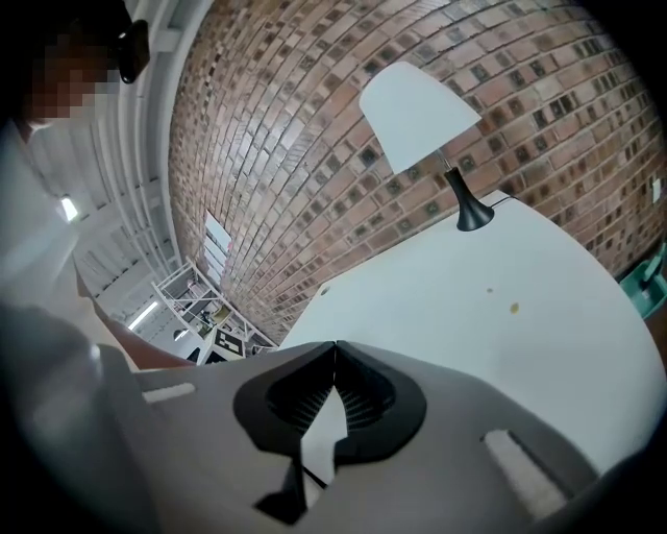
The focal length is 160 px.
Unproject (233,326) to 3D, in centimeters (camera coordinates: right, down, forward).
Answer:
(-164.2, 100.3, 220.1)

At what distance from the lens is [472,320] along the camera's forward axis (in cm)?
16.3

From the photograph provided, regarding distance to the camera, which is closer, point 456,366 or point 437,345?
point 456,366

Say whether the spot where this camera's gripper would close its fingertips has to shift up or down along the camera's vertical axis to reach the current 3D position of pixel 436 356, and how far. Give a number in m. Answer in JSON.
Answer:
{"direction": "down", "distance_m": 0.066}

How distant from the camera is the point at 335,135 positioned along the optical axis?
15.89 inches

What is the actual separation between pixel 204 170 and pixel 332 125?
869 mm

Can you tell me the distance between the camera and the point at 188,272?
1.777 meters

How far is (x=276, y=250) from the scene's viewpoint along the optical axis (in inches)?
32.99

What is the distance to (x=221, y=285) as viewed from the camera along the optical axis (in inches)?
67.60

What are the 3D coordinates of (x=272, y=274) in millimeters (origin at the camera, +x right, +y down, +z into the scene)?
(-416, 64, 1002)

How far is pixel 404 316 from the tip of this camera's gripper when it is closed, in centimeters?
21.4

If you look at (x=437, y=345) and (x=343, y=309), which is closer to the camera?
(x=437, y=345)

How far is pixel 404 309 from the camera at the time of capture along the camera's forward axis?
0.924 feet

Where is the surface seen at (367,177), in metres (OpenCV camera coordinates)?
(0.101, -0.273, 0.449)

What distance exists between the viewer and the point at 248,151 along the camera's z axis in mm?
543

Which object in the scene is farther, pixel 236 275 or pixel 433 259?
pixel 236 275

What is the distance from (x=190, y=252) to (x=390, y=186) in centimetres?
248.5

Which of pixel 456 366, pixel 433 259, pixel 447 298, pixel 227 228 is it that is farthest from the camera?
pixel 227 228

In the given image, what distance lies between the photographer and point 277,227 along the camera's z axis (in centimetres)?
73.3

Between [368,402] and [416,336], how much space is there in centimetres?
18.3

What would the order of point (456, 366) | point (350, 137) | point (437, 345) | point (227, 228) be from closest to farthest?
point (456, 366) < point (437, 345) < point (350, 137) < point (227, 228)

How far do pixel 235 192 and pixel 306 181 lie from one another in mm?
472

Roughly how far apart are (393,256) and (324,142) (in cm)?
43.1

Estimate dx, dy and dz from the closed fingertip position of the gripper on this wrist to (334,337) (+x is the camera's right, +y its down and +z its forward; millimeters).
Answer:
(4, 129, 269)

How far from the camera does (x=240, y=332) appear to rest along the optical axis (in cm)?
214.0

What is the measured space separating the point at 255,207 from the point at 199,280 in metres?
2.000

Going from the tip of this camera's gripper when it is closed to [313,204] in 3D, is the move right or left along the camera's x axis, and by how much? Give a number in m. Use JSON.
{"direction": "left", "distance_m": 0.078}
